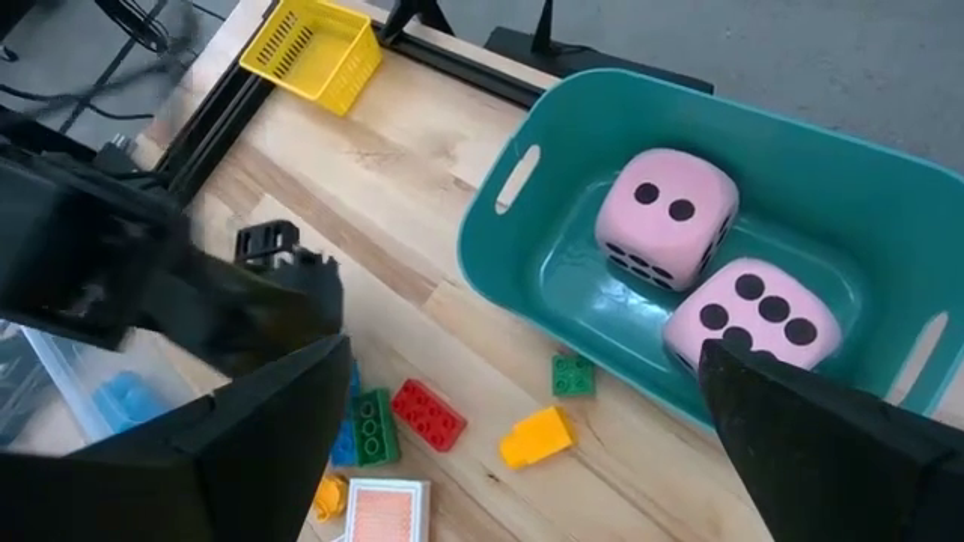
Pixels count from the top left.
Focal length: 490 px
Give the along-axis distance from the fingertip plane to the teal tub located at (845,194).
1: 21.5 centimeters
2: 10.2 centimeters
3: 7.0 centimeters
4: 14.8 centimeters
Answer: 1
What's the horizontal offset of the teal tub located at (845,194) from the tool tip in this view?
1: 22.3 centimeters left
2: 22.3 centimeters right
Answer: 2
